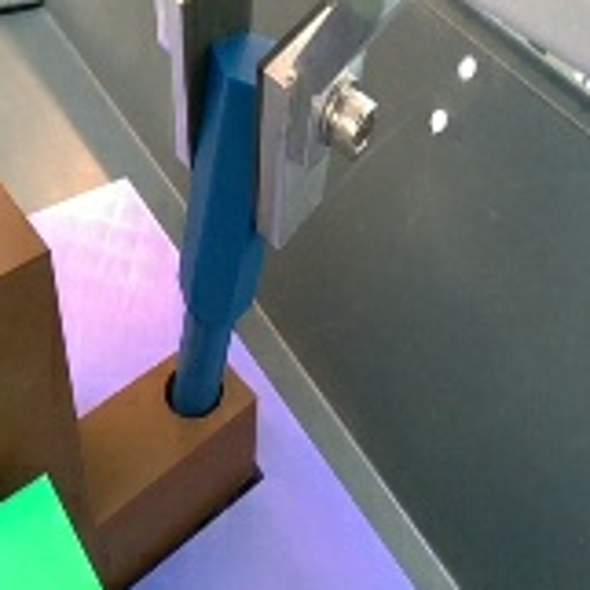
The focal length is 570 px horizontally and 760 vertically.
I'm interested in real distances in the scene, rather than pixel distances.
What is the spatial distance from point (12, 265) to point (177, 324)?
12.6cm

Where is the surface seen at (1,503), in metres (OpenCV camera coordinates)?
(-0.061, 0.033, 0.113)

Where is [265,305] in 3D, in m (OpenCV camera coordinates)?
(-0.017, 0.004, 0.319)

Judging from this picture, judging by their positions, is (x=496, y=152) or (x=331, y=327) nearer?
(x=496, y=152)

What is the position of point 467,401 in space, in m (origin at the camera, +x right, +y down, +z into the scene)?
(0.073, 0.034, 0.258)

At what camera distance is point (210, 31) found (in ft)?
0.438

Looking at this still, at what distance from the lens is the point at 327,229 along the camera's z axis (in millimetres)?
293

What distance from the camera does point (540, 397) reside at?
239 mm

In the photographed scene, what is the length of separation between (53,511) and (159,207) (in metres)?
0.245

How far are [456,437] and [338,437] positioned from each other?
0.185ft

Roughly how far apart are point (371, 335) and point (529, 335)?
2.75 inches

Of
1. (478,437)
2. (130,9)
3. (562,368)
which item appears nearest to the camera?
(562,368)

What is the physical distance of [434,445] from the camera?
0.268 m

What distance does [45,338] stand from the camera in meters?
0.114

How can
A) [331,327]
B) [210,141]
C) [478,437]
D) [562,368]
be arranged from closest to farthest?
[210,141] → [562,368] → [478,437] → [331,327]

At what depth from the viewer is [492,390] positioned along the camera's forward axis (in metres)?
0.250

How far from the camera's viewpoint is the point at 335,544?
0.196 meters

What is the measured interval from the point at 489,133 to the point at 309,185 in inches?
5.19

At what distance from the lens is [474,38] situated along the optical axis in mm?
244

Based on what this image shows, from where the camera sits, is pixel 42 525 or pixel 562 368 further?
pixel 562 368

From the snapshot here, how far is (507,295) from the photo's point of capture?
244mm

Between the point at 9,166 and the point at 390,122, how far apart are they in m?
0.225

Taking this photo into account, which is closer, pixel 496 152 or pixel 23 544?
pixel 23 544
